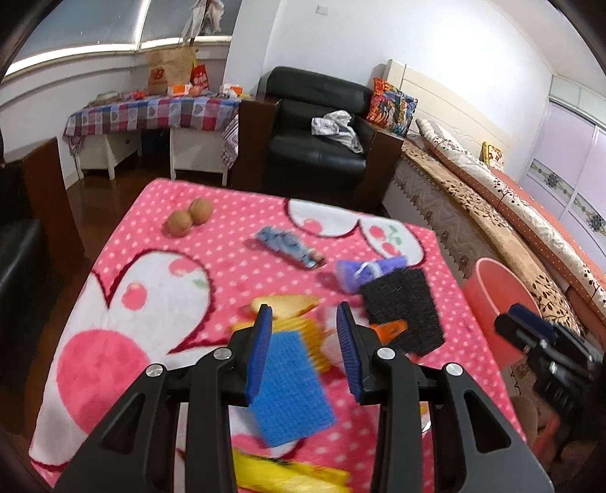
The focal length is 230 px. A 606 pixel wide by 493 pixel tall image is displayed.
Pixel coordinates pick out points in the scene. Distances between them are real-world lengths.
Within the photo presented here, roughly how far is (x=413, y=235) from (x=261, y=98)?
119.6 cm

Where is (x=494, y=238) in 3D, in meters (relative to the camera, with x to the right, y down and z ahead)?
(0.634, -0.038, 0.587)

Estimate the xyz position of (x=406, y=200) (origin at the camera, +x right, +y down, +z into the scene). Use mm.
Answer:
(549, -265, 1146)

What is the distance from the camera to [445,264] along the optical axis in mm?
354

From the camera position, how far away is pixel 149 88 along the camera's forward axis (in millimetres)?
1027

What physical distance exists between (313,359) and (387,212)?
4.345ft

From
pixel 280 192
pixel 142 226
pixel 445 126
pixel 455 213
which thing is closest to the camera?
pixel 142 226

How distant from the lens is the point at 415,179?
1068 millimetres

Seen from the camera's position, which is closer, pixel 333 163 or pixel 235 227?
pixel 235 227

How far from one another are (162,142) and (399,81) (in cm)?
191.9

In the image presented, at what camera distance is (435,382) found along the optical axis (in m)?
0.06

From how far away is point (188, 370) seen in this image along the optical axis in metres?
0.07

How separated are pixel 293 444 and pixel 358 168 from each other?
49.88 inches

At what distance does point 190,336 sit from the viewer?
18.2 centimetres

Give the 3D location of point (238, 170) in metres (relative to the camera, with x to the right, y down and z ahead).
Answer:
(-0.358, -0.437, 1.198)

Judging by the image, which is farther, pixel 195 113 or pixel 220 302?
pixel 195 113

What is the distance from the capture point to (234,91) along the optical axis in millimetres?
1147

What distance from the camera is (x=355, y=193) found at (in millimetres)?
1325

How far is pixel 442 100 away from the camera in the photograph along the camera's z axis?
4.632 ft

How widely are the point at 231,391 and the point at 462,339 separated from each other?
1.006ft

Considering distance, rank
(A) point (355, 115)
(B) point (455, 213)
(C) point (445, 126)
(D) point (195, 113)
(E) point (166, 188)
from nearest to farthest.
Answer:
(E) point (166, 188)
(B) point (455, 213)
(D) point (195, 113)
(A) point (355, 115)
(C) point (445, 126)

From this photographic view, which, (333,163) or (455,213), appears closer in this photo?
(455,213)

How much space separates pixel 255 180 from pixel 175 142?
551mm
